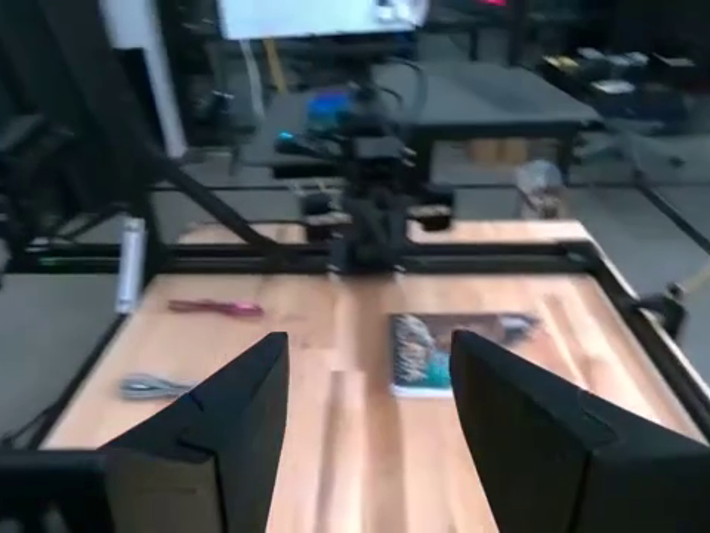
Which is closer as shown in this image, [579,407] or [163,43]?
[579,407]

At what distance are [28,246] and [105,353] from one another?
0.320 metres

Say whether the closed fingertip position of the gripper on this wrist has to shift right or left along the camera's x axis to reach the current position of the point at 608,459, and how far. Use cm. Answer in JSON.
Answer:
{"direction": "right", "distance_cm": 2.5}

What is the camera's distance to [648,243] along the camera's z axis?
7.911 feet

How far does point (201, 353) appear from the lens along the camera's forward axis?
639 mm

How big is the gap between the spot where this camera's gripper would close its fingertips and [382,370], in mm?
512

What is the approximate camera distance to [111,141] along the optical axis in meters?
0.677

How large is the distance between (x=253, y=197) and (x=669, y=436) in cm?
293.1

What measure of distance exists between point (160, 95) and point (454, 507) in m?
3.578

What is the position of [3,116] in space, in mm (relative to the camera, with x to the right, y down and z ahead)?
(-1906, -814, 2486)

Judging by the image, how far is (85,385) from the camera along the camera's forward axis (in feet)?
1.933

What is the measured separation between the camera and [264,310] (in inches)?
28.15

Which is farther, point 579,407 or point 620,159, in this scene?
point 620,159

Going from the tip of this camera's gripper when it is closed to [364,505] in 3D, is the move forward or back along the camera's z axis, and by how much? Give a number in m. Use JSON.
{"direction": "forward", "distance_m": 0.351}

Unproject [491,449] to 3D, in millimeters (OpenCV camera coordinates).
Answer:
(24, 32, 86)

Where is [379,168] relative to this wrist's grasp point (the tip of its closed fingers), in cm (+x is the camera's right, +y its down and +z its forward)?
(2.4, -13.8, 48.0)

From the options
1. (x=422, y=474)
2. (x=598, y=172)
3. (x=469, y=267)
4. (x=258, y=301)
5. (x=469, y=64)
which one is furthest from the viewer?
(x=598, y=172)

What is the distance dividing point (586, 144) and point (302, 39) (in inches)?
77.53

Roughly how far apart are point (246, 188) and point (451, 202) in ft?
8.447

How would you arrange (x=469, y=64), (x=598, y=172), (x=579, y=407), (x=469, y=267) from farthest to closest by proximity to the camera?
(x=598, y=172)
(x=469, y=64)
(x=469, y=267)
(x=579, y=407)

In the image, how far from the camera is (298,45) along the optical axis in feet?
9.630

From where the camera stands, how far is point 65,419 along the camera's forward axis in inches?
21.45

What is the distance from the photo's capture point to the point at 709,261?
226.6cm

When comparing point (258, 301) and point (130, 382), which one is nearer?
point (130, 382)

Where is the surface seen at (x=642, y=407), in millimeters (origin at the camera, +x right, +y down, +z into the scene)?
(323, 159, 556)

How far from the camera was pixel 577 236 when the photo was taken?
33.47 inches

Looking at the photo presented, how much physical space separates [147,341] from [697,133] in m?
3.779
